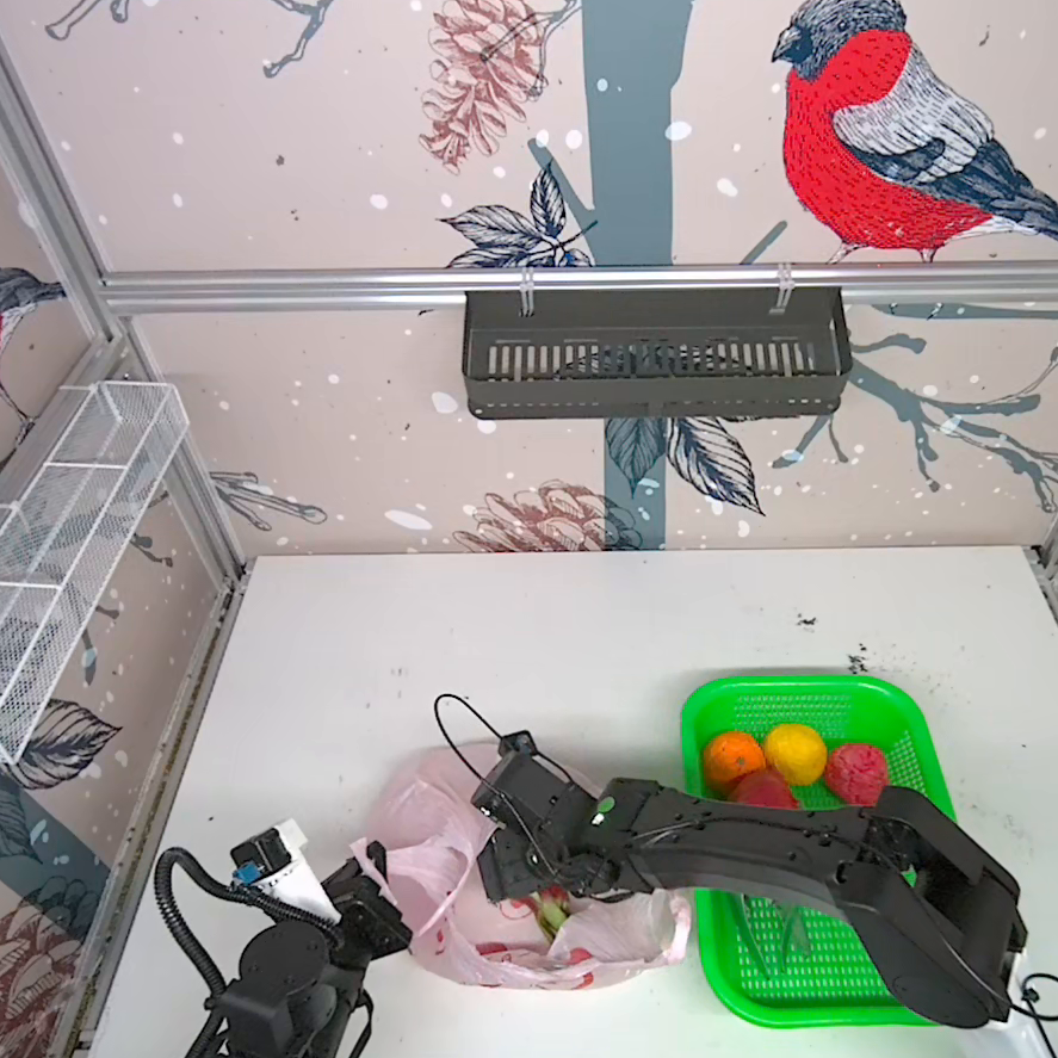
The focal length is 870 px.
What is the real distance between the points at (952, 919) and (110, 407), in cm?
95.7
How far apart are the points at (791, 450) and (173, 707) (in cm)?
89.8
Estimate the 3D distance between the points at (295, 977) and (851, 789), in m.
0.611
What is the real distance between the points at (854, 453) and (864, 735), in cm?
42.1
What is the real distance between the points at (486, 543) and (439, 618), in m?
0.147
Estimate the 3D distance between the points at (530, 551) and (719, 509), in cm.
28.5
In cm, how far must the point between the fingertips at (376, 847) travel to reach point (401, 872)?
3.2
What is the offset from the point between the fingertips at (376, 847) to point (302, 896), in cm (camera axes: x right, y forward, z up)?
-3.1, -10.5, -1.3
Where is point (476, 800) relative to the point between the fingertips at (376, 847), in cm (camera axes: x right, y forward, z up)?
10.0, -6.5, 5.5
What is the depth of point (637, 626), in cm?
118.3
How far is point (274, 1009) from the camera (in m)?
0.554
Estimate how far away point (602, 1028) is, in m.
0.832
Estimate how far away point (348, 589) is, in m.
1.238
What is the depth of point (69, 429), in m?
0.874
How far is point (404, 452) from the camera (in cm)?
114.9
